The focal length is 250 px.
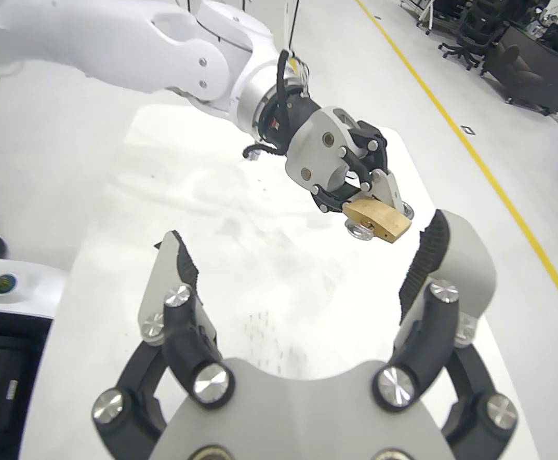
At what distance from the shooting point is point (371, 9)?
3.602m

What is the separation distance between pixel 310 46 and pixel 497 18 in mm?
2486

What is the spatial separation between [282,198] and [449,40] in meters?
5.130

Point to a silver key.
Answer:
(359, 229)

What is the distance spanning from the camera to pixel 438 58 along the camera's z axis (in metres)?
2.994

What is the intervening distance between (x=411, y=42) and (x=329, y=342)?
14.286 feet

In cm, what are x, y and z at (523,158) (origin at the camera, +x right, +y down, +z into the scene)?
(219.0, -63.2, 197.8)

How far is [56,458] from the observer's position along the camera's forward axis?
0.759ft

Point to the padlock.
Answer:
(379,216)

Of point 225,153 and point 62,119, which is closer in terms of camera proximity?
point 225,153

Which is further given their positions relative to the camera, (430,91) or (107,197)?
(430,91)

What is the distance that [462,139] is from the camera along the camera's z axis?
1976 mm

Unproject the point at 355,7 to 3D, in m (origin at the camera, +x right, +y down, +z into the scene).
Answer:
(1.176, -3.460, 3.495)

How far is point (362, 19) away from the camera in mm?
3253

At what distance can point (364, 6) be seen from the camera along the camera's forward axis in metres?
3.663

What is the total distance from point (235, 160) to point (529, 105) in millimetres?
4153

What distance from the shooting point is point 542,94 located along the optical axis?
2426 millimetres

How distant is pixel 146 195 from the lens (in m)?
0.407

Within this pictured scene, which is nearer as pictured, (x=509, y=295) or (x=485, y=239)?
(x=509, y=295)
